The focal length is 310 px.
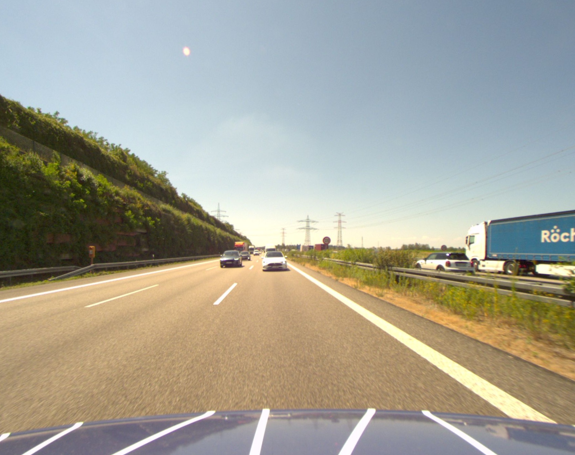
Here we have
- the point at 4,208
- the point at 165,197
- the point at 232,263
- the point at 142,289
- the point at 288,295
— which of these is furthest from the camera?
the point at 165,197

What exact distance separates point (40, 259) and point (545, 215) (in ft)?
106

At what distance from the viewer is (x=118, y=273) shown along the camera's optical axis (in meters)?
23.8

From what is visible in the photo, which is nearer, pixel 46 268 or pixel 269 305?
pixel 269 305

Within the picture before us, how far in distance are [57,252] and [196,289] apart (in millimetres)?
15368

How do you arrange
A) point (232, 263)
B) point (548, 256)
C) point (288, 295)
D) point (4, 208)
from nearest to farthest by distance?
point (288, 295)
point (4, 208)
point (548, 256)
point (232, 263)

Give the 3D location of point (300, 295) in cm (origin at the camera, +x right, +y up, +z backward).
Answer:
(41, -243, -1086)

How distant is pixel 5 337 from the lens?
228 inches

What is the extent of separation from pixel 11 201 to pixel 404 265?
76.7ft

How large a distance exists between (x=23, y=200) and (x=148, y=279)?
33.7 feet

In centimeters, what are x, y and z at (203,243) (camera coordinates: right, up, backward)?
(-2020, -387, -7218)

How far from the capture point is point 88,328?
6.56 m

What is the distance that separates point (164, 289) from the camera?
1339cm

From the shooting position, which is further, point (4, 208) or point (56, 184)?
point (56, 184)

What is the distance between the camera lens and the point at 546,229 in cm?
2012

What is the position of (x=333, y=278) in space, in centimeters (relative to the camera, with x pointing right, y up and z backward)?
(245, -283, -1703)

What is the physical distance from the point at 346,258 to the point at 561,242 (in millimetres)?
12076

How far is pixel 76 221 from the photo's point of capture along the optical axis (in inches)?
975

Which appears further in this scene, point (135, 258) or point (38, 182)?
point (135, 258)

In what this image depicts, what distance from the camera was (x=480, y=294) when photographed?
265 inches

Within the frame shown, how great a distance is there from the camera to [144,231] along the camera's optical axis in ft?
132

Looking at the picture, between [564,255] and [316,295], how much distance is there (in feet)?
54.9

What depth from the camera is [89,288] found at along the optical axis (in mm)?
14285
